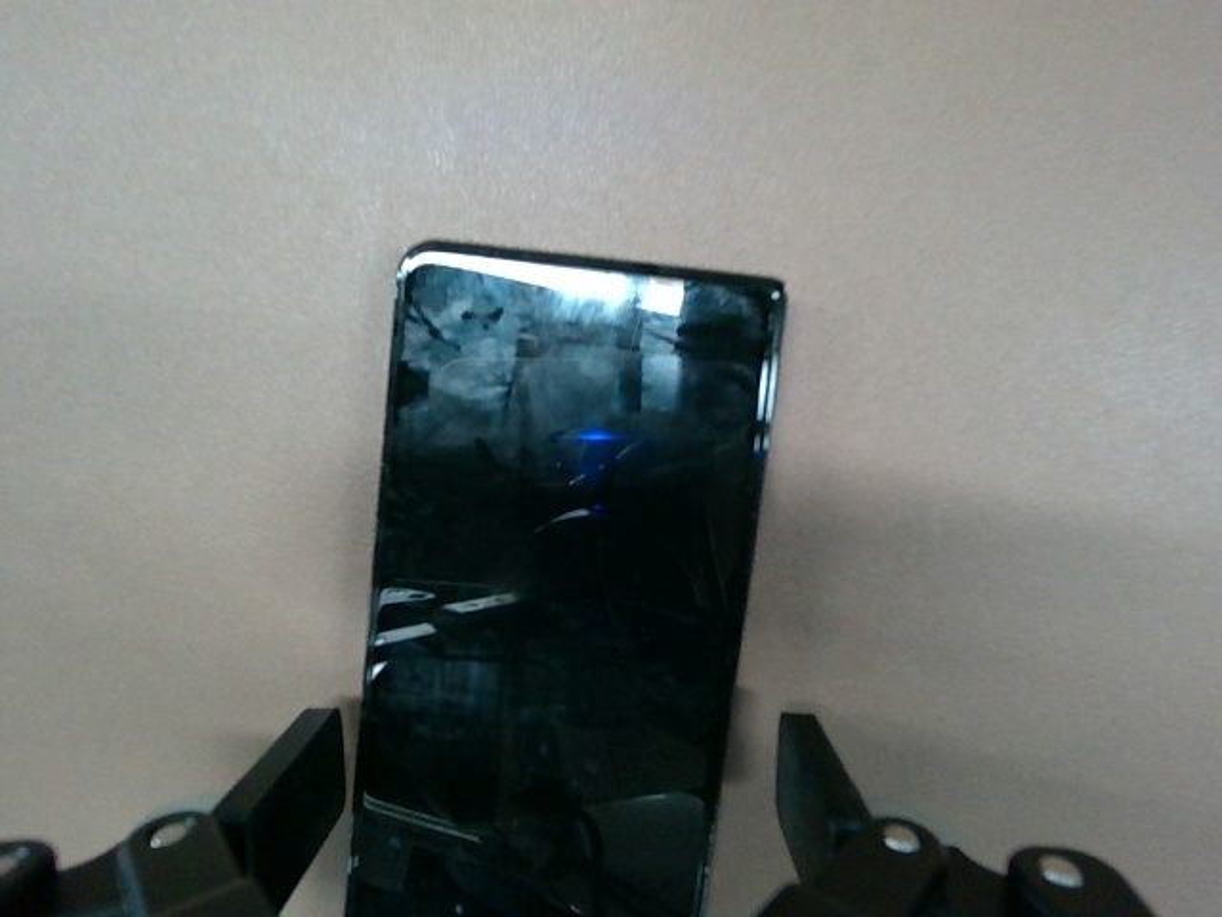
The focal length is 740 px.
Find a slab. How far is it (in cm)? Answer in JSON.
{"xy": [564, 595], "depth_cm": 14.2}
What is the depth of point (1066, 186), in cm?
14.4
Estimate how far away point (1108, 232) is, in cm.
14.5
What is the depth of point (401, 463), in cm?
14.1
